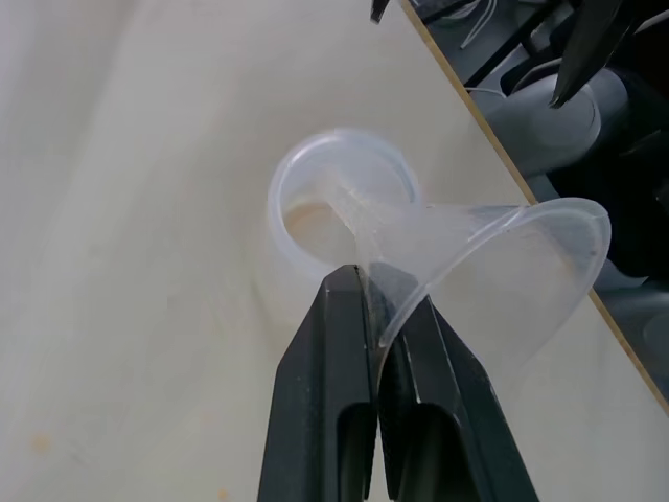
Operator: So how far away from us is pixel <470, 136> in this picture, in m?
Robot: It's 0.272 m away.
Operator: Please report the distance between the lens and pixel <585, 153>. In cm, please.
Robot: About 44.6 cm.
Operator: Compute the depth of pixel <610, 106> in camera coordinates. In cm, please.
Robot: Somewhere near 40.9 cm.
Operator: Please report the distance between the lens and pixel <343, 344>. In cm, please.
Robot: 6.4 cm.
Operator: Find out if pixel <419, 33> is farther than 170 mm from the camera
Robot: yes
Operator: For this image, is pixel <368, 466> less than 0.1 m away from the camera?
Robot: yes
